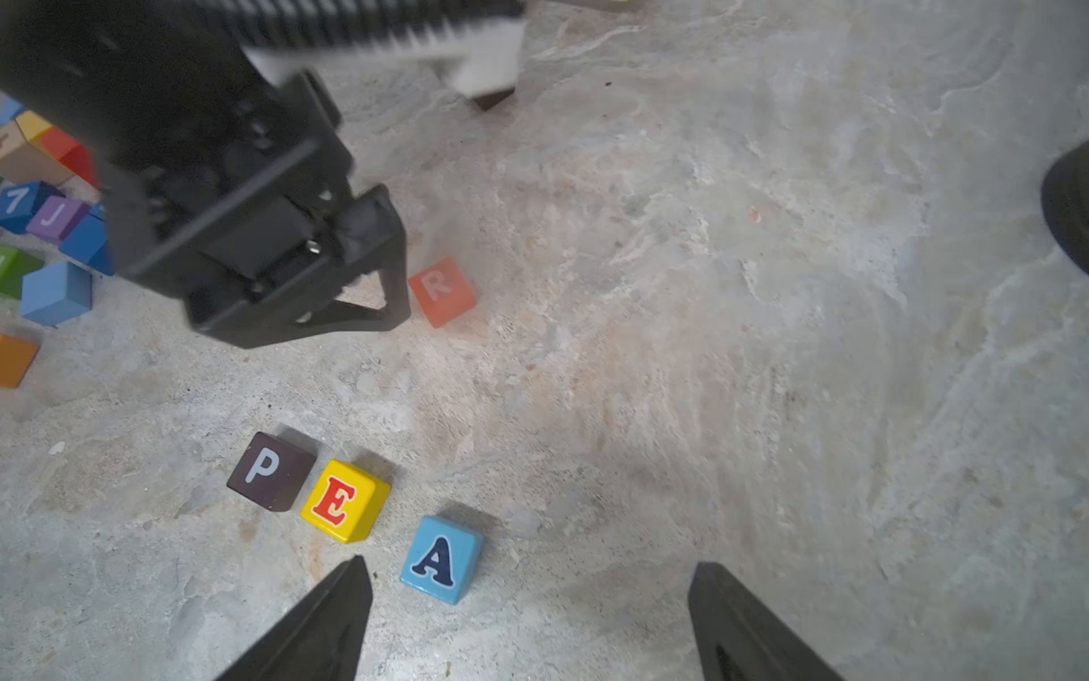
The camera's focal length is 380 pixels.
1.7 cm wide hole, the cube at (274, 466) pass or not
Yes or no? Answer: No
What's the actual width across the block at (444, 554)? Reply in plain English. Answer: 3.2 cm or so.
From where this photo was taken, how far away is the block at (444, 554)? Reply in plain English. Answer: Estimated at 17.9 cm.
